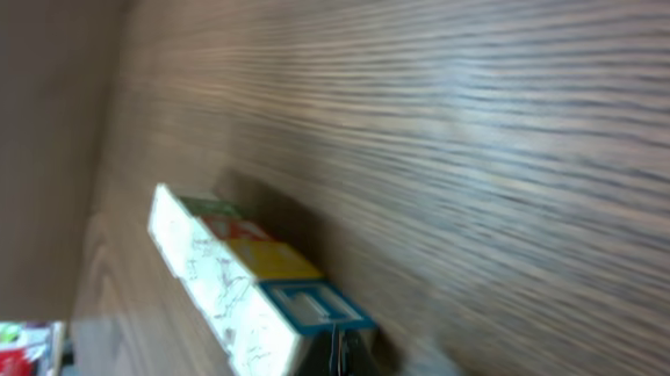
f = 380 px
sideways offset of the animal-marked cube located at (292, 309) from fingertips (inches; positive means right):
-0.5
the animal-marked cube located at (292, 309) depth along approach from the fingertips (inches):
0.7
